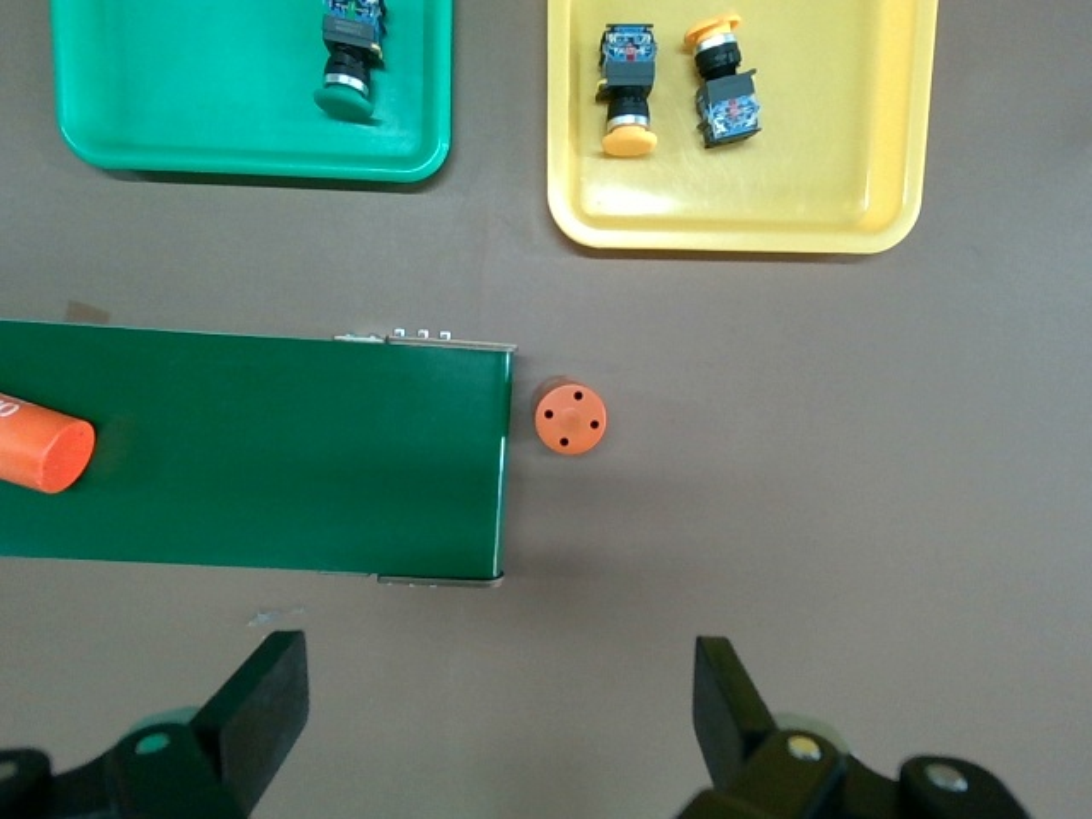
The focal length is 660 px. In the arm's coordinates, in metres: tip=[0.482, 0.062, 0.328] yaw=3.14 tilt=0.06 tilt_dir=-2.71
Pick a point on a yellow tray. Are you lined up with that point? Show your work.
Yellow tray: pixel (828, 180)
Going straight down, the gripper lands at: (508, 465)
Offset right in the picture ~ 0.239 m
Offset up in the picture ~ 0.197 m
Picture right, in the arm's axes = (cos(yaw), sin(yaw)) = (cos(3.14), sin(3.14)) = (-1.000, 0.002)
Picture up, in the arm's axes = (-sin(yaw), cos(yaw)) = (-0.002, -1.000)
Move = offset right * picture right + offset up * picture up = 0.239 * (-1.000, 0.002) + 0.197 * (-0.002, -1.000) = (-0.239, -0.197) m
Goal = tip + move = (0.482, 0.062) + (-0.239, -0.197) = (0.243, -0.135) m
Length of the move = sqrt((-0.239)**2 + (-0.197)**2) = 0.310 m
Lined up (within 0.02 m)? 0.310 >= 0.02, so no
